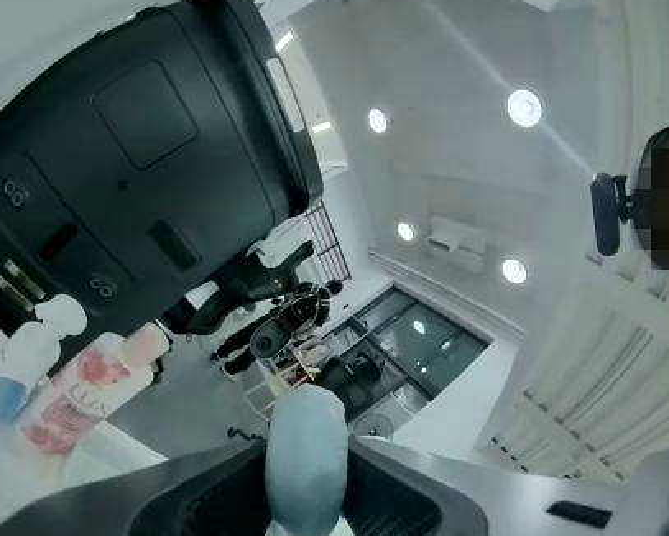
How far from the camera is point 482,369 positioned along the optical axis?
4316 millimetres

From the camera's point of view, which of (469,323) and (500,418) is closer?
(500,418)

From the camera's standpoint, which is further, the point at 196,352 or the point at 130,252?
the point at 196,352

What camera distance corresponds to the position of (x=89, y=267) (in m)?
0.329

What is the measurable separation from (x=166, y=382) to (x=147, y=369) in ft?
4.858

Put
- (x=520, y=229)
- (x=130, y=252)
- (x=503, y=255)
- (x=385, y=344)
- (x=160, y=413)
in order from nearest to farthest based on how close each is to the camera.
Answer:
(x=130, y=252) < (x=160, y=413) < (x=520, y=229) < (x=503, y=255) < (x=385, y=344)

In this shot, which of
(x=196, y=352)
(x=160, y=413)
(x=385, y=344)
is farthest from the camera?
(x=385, y=344)

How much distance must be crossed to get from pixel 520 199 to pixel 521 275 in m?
1.434

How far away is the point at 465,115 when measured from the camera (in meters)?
4.078

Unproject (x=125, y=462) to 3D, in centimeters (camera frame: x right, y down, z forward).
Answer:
(-28.6, 25.4, 20.3)

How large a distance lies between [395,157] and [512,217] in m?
3.041

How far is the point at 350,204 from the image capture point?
711.4cm

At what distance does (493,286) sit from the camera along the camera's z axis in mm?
5301

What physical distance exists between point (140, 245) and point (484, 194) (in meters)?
5.612

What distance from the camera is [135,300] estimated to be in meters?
0.417

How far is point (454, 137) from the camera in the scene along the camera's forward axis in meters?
4.524

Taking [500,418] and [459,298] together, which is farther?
[459,298]

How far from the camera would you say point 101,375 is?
0.141m

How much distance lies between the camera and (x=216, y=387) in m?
1.845

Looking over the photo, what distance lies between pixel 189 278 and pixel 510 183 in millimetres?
5288

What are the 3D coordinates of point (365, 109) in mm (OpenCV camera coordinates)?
(762, -3752, 5570)

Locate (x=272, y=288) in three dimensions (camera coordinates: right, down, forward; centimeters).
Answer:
(-31.8, 10.0, 124.0)

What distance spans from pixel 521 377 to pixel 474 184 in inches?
157.75
